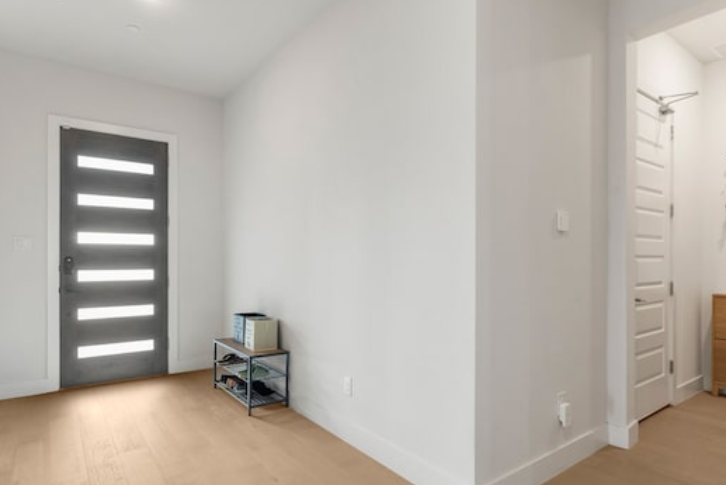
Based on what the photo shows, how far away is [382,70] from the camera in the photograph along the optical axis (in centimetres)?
271

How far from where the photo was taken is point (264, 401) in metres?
3.59

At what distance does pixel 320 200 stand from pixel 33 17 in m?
2.55

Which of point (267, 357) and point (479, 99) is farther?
point (267, 357)

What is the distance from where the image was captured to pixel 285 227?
377cm

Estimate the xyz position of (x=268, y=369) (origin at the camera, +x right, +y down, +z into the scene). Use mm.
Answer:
(-796, 1080, 3814)

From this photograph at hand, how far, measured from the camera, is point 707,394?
3.81 metres

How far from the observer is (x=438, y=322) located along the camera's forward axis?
227cm

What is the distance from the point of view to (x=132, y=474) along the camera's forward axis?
2.50m

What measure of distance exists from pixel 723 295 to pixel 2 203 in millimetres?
6235

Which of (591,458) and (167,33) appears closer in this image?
(591,458)

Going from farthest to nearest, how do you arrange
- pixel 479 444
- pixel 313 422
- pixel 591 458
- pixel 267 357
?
pixel 267 357 > pixel 313 422 > pixel 591 458 > pixel 479 444

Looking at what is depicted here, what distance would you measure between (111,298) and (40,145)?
1492 mm

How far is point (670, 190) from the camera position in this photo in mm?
3647

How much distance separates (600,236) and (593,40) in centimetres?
124

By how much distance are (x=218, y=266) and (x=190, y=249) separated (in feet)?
1.15

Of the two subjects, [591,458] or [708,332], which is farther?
[708,332]

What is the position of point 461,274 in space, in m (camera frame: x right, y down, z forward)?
(0.48, 0.16, 2.14)

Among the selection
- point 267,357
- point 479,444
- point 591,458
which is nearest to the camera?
point 479,444

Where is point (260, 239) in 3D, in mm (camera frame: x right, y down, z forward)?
(-945, -20, 4213)

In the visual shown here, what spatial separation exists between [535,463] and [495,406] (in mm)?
477

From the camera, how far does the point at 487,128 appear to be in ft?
7.03

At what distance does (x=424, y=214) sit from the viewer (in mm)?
2372
